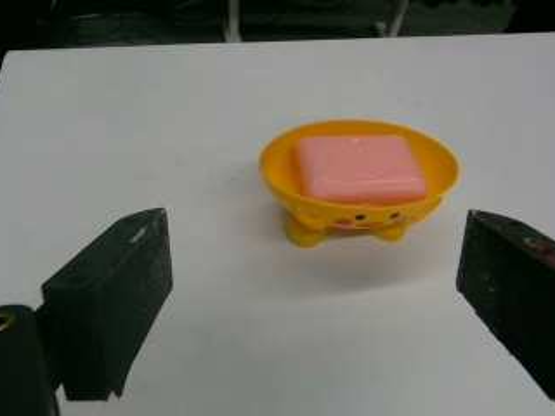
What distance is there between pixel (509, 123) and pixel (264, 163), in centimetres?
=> 28.0 centimetres
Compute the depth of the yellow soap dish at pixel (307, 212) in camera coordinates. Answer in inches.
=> 8.5 inches
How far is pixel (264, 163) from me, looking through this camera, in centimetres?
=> 23.2 centimetres
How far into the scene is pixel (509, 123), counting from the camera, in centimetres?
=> 36.9 centimetres
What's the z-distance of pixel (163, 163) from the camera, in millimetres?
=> 288 millimetres
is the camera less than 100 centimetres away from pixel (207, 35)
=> no
